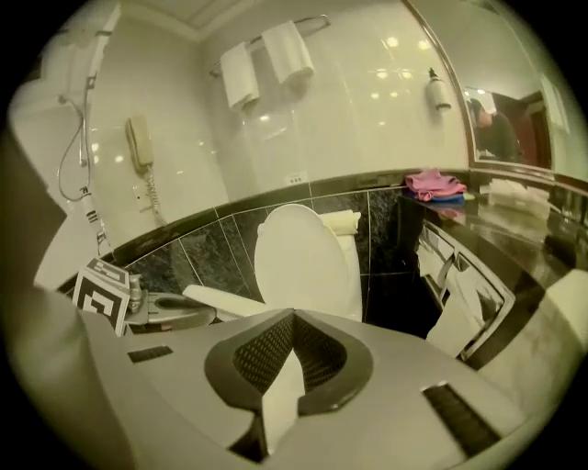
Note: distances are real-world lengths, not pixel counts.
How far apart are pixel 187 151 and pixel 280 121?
432 millimetres

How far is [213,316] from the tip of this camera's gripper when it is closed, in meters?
0.160

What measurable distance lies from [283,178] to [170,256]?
55.5cm

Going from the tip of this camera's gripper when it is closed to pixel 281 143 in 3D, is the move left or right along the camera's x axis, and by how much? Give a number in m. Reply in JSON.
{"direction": "left", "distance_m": 0.047}

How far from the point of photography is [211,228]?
2.006 feet

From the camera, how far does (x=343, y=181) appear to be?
50.1 centimetres

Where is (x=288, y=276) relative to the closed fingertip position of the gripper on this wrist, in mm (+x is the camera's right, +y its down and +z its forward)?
(-16, 79, 380)

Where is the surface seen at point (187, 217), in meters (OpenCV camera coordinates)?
(-0.448, -0.096, 0.496)

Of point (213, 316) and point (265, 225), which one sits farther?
point (265, 225)

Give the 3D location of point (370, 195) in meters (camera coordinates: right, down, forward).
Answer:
(0.297, -0.176, 0.488)

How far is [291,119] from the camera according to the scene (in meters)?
0.452

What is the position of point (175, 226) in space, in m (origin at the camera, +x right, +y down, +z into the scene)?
(-0.464, -0.054, 0.445)

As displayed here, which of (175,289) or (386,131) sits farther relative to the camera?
(175,289)

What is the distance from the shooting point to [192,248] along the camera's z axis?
20.10 inches

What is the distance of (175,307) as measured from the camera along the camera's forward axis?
0.480 feet

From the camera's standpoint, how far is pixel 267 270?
0.508m

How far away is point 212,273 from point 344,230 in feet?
2.019

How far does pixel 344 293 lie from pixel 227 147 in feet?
2.702

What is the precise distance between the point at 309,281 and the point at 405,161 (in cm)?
56.8

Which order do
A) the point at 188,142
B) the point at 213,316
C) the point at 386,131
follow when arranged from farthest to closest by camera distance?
1. the point at 188,142
2. the point at 386,131
3. the point at 213,316

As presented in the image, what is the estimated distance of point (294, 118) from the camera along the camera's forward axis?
0.448 meters

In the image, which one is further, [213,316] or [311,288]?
[311,288]

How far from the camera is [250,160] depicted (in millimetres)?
577

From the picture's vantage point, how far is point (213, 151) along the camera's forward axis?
0.603 m

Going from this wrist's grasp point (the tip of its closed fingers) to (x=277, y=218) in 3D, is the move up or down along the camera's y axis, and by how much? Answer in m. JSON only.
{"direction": "up", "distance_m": 0.122}

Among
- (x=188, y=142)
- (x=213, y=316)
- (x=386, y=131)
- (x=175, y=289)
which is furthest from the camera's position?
(x=188, y=142)

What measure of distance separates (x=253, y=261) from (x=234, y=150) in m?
0.636
